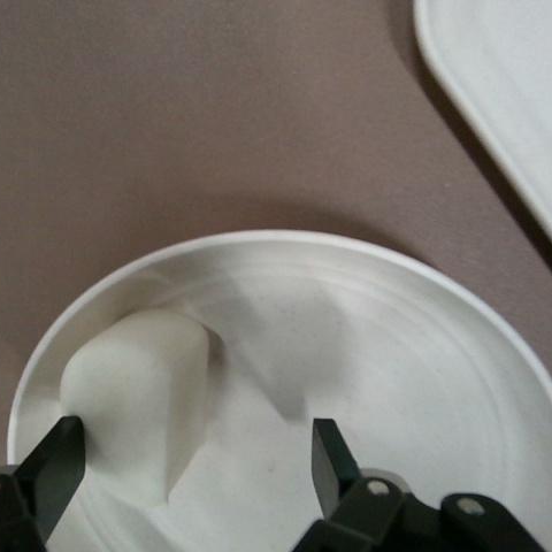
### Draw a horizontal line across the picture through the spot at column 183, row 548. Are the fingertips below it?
No.

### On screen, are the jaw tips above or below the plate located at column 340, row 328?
Below.

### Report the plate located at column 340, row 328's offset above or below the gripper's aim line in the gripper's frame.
Up 0.045 meters.

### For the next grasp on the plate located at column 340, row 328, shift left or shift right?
Right.

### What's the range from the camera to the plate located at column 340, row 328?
0.161 meters.

